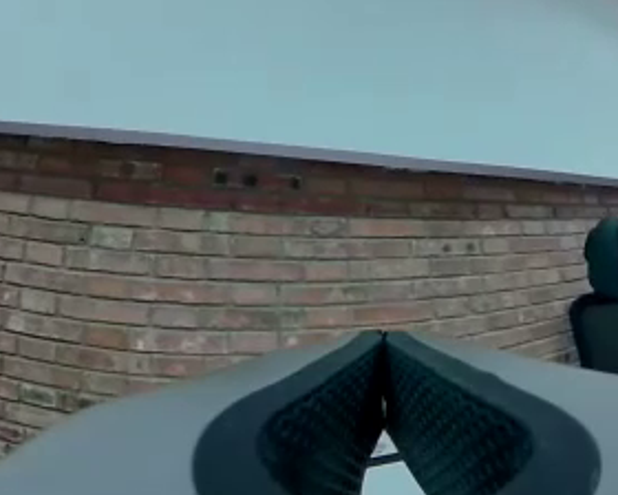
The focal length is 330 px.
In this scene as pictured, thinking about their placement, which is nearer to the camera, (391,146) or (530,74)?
(391,146)

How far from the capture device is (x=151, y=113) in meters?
0.69

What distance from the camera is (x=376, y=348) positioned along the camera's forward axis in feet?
0.34

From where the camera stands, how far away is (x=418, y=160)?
79.4 cm

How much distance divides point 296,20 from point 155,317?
82.5 centimetres

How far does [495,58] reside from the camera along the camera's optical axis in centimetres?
85.7

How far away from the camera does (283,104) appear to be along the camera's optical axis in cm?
73.7

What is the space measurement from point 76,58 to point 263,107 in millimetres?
489

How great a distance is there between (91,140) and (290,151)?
1.766ft

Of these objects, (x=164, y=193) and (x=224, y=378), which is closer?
(x=224, y=378)

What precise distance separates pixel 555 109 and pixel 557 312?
2.356 ft

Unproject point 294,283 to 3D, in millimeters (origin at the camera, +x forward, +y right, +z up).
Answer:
(852, -36, -91)

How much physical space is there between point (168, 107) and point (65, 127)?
0.817ft

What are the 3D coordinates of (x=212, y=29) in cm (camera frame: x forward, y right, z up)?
(72.1, -26.3, 52.6)

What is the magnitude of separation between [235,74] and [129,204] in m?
0.41

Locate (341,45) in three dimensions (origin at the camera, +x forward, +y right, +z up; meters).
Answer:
(0.770, 0.070, 0.529)

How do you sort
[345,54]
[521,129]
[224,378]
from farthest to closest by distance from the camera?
[521,129] > [345,54] > [224,378]

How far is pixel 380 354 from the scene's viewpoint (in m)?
0.11

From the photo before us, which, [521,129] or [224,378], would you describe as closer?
[224,378]

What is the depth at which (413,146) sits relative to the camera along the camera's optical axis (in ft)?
2.56

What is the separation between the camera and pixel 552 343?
3.089ft

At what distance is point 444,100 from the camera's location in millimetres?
808

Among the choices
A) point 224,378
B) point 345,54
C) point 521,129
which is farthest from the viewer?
point 521,129
